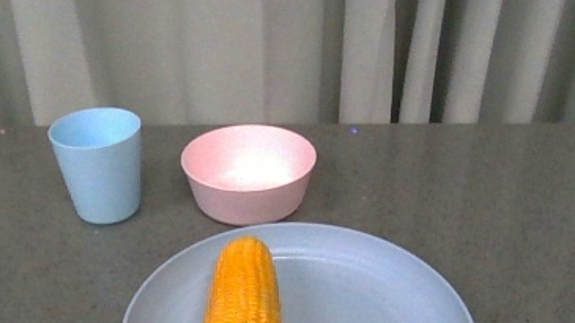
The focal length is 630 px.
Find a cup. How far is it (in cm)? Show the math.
Pixel: (90, 169)
Edges: (95, 107), (95, 222)
Span in pixels = 222 − 107 = 115 px
Actual span ≈ 10.0 cm
Distance from the camera = focal length × actual span / span in pixels = 630 × 10.0 / 115 = 54.8 cm
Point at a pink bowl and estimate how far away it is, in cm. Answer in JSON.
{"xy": [248, 169], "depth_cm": 59.9}
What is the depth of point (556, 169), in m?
0.61
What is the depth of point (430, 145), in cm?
66.0
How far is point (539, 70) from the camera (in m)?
0.68
